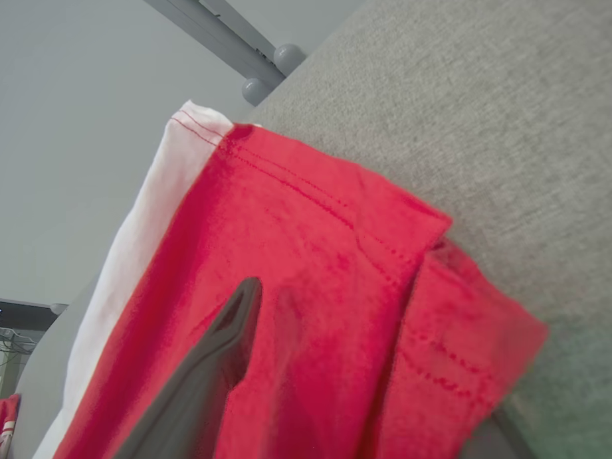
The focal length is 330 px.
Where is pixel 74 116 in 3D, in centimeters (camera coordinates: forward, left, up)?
(52.7, 35.6, 17.3)

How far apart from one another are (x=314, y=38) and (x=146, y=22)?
218mm

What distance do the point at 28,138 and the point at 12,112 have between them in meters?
0.05

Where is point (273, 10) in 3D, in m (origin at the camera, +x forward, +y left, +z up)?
(0.446, 0.042, 0.282)

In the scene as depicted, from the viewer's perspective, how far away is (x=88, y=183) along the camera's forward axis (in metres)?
0.65

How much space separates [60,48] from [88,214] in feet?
1.25

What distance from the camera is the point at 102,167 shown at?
62.4cm

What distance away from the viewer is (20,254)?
0.81 m

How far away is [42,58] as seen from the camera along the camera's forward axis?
450 mm

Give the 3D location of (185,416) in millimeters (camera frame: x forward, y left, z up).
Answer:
(60, 23, -35)

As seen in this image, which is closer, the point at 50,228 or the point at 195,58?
the point at 195,58

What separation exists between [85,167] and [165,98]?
21.9cm

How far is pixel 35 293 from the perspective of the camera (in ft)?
3.21

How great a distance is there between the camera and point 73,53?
451mm

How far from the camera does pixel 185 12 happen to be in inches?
17.16

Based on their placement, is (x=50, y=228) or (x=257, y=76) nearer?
(x=257, y=76)

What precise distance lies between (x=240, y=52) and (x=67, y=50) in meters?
0.22

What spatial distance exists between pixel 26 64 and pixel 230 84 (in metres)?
0.26

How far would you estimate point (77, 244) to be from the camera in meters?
0.81

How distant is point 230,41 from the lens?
0.48 meters
